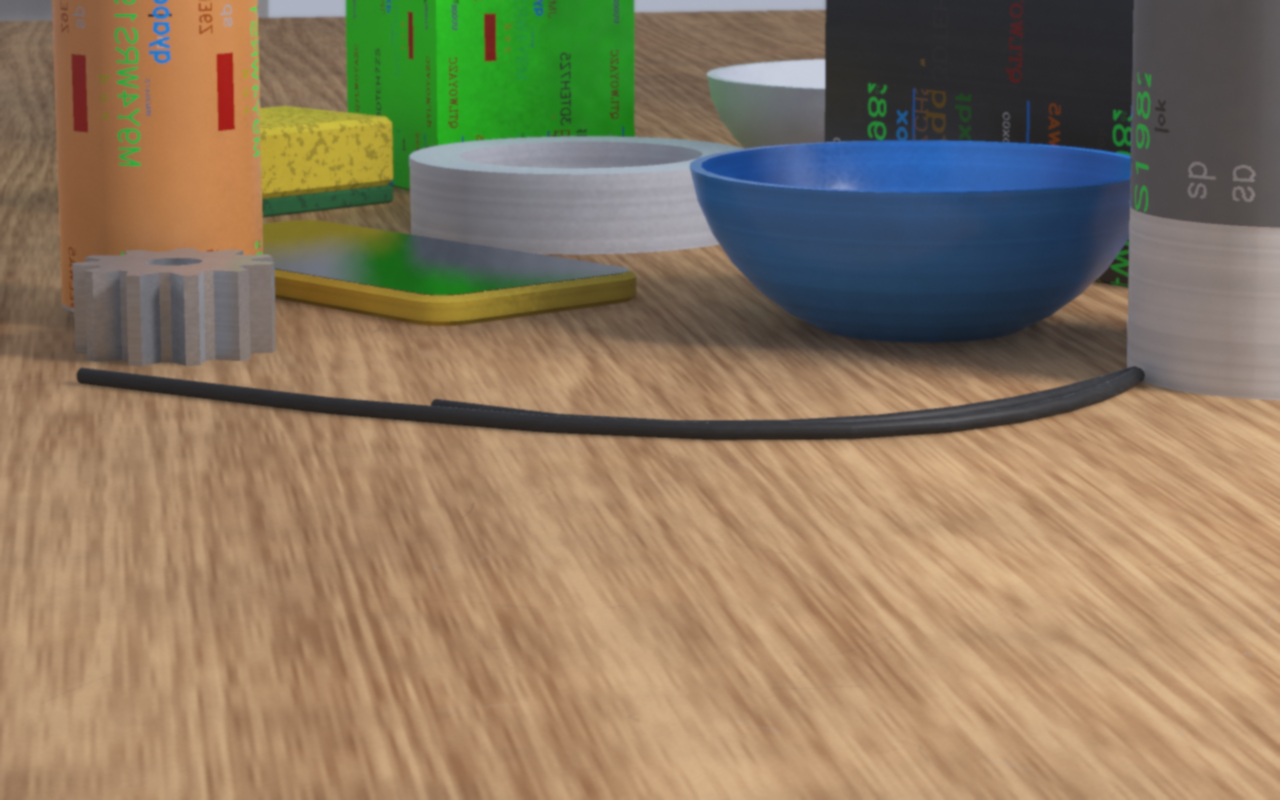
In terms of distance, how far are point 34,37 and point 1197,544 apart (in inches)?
51.80

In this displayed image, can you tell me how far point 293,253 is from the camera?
1007 millimetres

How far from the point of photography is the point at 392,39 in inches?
48.05

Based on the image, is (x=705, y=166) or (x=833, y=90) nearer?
(x=705, y=166)

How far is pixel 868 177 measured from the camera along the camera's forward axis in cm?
97.4

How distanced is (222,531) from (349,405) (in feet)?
0.394

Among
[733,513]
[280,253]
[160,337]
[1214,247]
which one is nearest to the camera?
[733,513]

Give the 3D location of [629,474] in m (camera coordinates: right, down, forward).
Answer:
(-0.002, 0.015, 0.738)

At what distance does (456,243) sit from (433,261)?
0.037 metres

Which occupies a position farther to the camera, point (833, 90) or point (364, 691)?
point (833, 90)

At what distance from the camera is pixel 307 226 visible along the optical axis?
3.495 feet

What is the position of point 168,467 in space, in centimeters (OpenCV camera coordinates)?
(-9.9, 1.4, 74.7)

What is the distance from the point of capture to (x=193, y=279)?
86.7 cm

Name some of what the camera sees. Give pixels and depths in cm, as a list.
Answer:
- gear [174,306]: 87.2 cm
- bowl [918,238]: 86.6 cm

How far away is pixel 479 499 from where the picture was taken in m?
0.713

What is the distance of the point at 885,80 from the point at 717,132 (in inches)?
13.53

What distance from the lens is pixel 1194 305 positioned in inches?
32.49

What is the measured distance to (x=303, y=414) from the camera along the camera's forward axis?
2.645 feet
